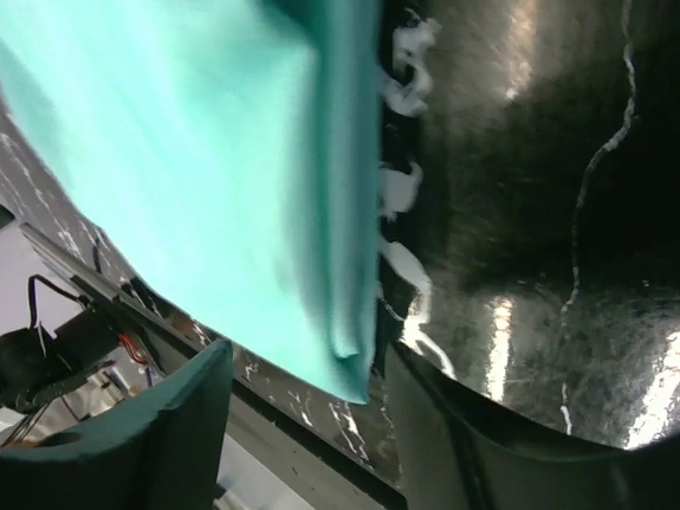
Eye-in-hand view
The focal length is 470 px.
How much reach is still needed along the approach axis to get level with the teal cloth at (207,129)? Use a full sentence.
The forward offset of the teal cloth at (207,129) from the gripper's fingertips along the gripper's axis is 40 mm.
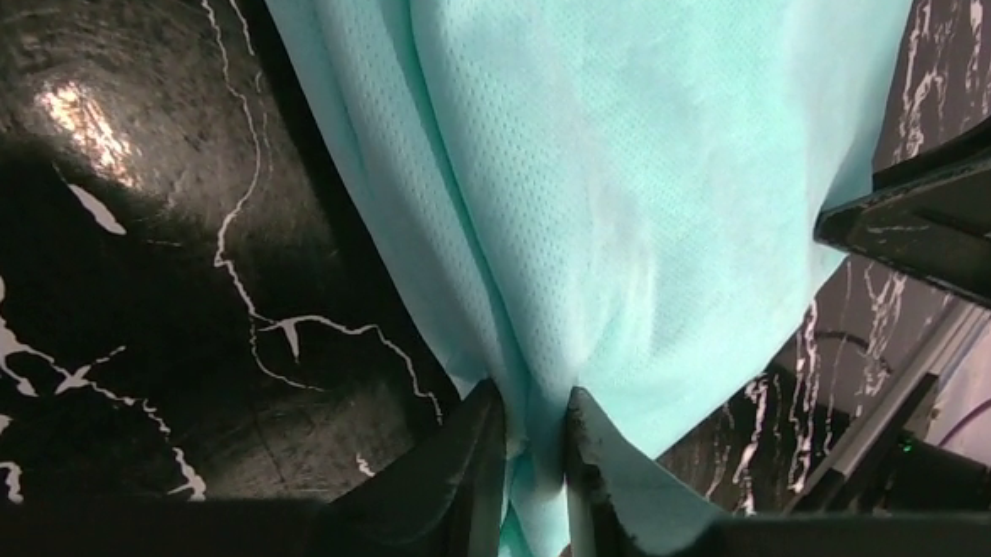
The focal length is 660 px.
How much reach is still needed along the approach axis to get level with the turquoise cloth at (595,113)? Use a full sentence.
The forward offset of the turquoise cloth at (595,113) from the gripper's fingertips along the gripper's axis is 54 mm.
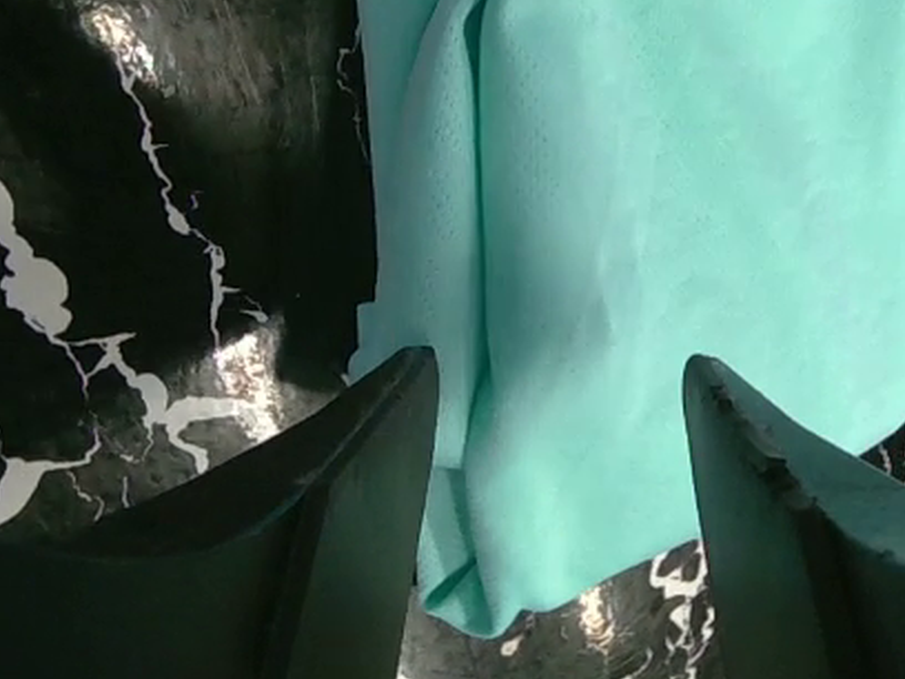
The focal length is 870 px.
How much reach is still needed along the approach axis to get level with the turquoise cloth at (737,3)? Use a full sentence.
The forward offset of the turquoise cloth at (737,3) from the gripper's fingertips along the gripper's axis is 67 mm.
